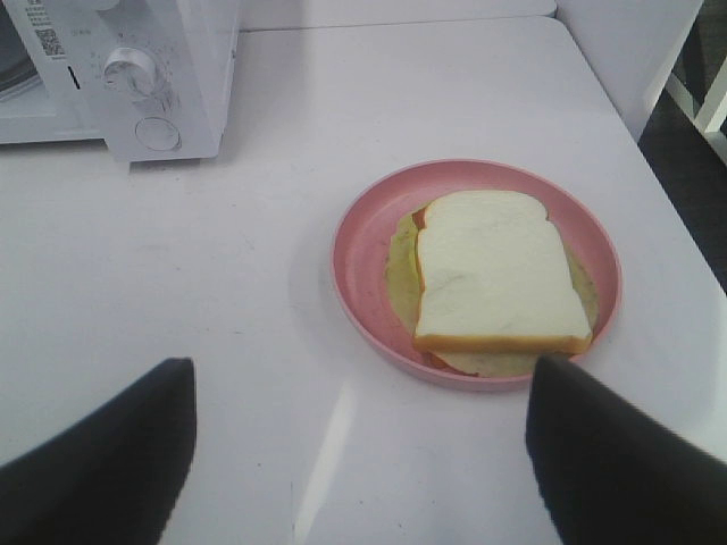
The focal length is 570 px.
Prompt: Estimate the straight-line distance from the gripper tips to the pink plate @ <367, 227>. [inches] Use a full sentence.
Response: From the fingertips, the distance to the pink plate @ <367, 227> comes to 13.5 in.

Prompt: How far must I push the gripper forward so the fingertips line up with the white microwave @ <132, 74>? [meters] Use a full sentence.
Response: In the pointing direction, the distance still to close between the jaws and the white microwave @ <132, 74> is 0.346 m.

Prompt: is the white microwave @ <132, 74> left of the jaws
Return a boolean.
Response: true

